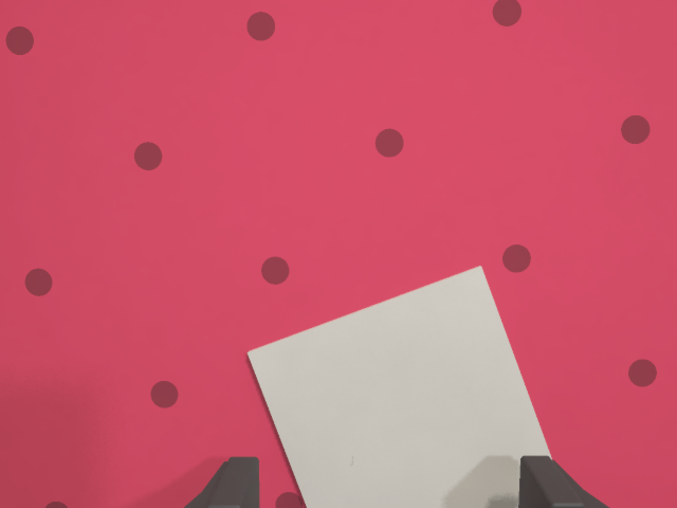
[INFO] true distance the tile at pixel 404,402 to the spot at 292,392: 0.033 meters
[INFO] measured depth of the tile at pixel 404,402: 0.165 meters
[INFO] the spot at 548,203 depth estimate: 0.161 meters
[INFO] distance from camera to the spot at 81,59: 0.169 meters
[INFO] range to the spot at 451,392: 0.164 meters
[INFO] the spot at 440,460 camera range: 0.165 meters
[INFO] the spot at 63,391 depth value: 0.174 meters
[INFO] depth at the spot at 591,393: 0.163 meters
